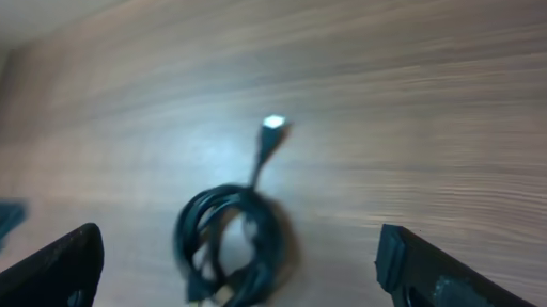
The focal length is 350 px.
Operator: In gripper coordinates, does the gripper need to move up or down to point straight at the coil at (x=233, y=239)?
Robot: In the gripper frame, the vertical direction toward the coil at (x=233, y=239) is down.
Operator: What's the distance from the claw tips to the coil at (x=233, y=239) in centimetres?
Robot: Distance from the claw tips to the coil at (x=233, y=239) is estimated at 29.6 cm.
